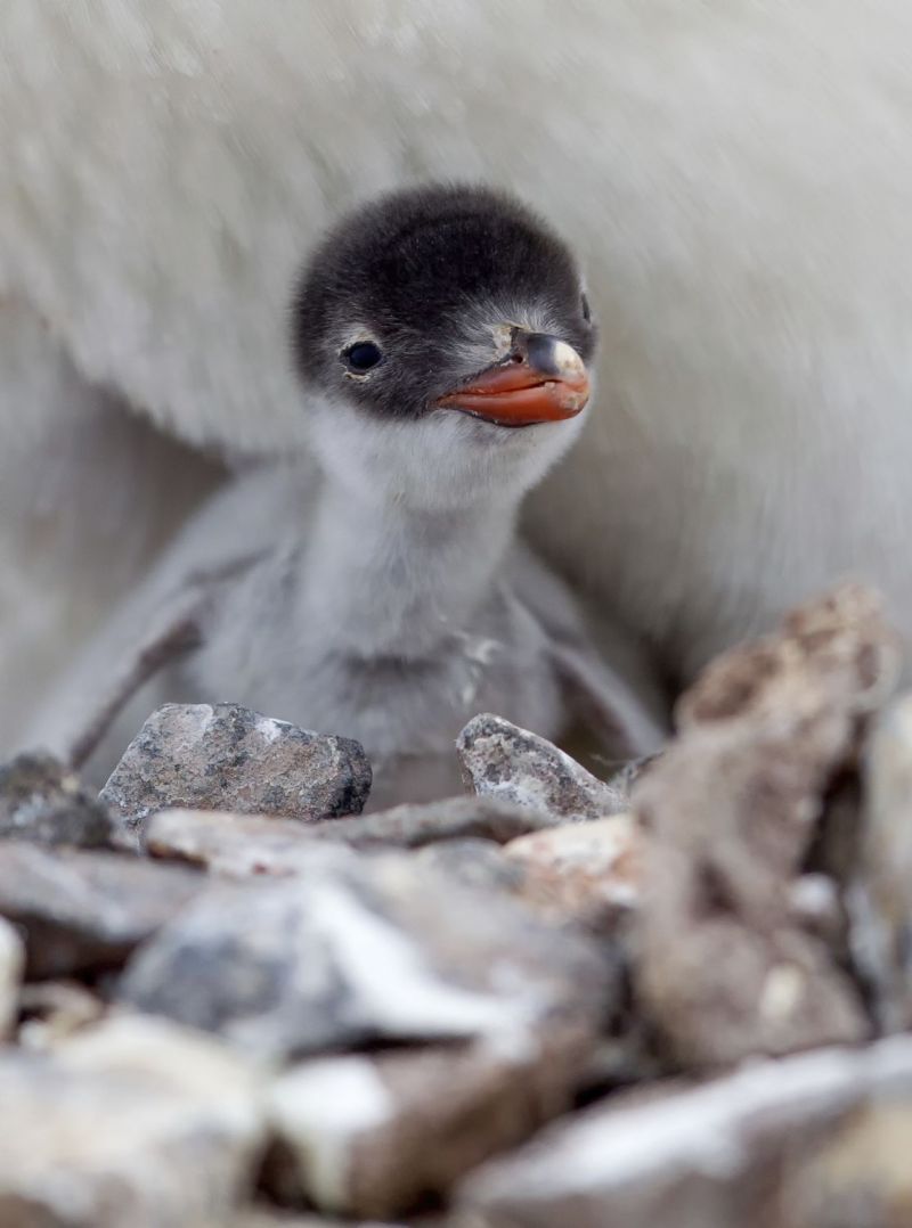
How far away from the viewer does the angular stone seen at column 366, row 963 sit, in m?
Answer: 0.400 metres
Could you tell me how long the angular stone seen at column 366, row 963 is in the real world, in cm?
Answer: 7.0 centimetres
